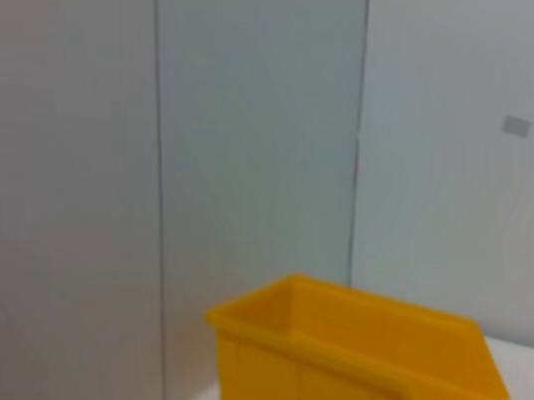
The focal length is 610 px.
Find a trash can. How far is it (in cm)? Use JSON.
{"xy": [358, 371], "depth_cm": 44.1}
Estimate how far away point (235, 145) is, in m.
0.618
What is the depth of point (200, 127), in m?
0.570
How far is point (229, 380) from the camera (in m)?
0.531
